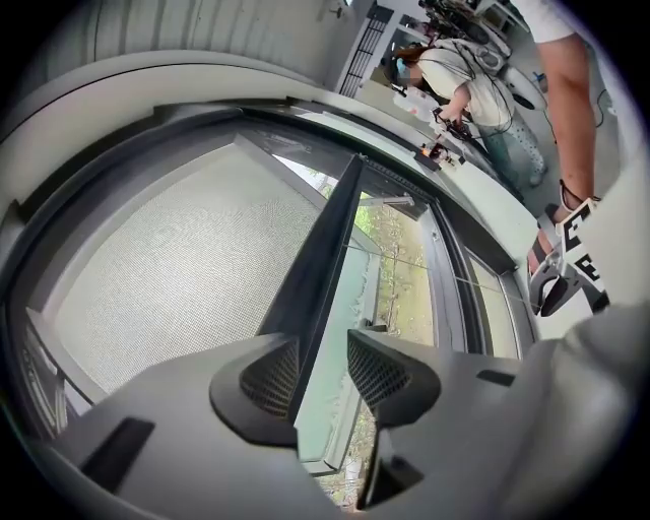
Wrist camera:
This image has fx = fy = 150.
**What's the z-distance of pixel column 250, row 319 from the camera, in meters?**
0.303

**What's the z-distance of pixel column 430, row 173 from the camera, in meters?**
1.389

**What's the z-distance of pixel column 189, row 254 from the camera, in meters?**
0.275

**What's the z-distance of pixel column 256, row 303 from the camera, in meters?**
0.326

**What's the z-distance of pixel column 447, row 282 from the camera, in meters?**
0.281

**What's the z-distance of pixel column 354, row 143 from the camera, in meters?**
0.418

